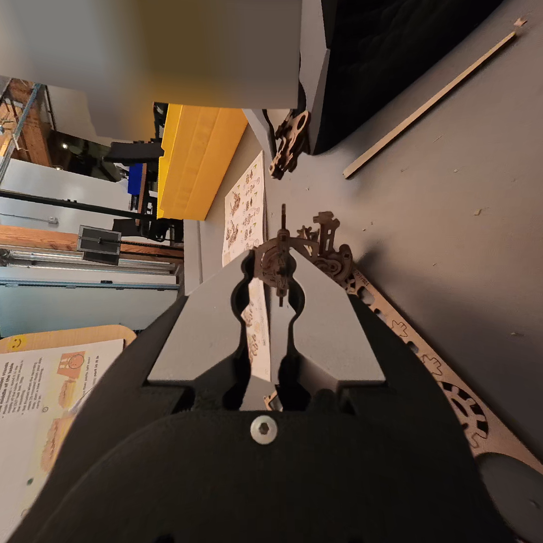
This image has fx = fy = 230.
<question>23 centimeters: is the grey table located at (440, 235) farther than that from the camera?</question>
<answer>No</answer>
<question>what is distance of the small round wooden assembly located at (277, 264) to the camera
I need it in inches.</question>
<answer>~6.3 inches</answer>
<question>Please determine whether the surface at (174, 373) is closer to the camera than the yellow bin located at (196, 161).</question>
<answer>Yes</answer>
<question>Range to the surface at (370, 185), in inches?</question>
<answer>~6.7 inches</answer>
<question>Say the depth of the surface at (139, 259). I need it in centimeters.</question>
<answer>~285.1 centimeters</answer>
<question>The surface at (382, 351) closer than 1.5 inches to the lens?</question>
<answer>No</answer>
